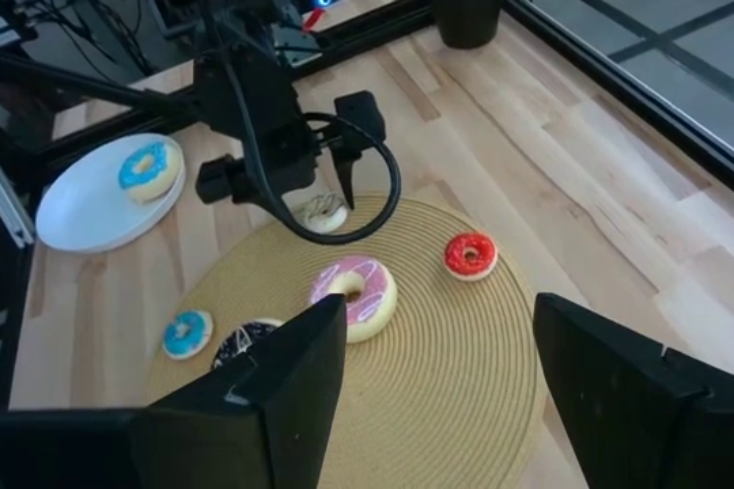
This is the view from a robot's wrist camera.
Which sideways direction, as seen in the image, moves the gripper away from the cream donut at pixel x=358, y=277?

right

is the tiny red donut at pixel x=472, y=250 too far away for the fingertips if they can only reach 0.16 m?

yes

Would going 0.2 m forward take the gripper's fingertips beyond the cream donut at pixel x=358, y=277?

no

